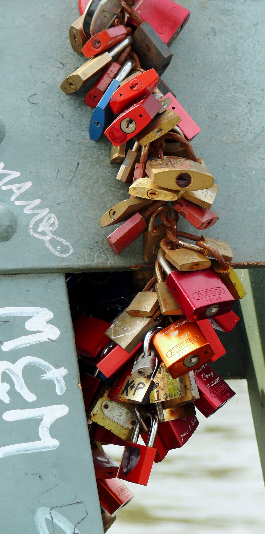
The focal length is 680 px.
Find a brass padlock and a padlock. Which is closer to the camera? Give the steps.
Brass padlock: at (179, 174), depth ≈ 46.9 cm
Padlock: at (104, 104), depth ≈ 52.4 cm
Comparison: 46.9 < 52.4
Closer: brass padlock
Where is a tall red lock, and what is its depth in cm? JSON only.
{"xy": [197, 291], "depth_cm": 45.5}
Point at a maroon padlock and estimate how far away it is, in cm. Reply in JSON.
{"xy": [211, 390], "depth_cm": 54.6}
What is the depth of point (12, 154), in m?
0.53
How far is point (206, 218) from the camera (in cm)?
49.5
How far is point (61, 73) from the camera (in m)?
0.56
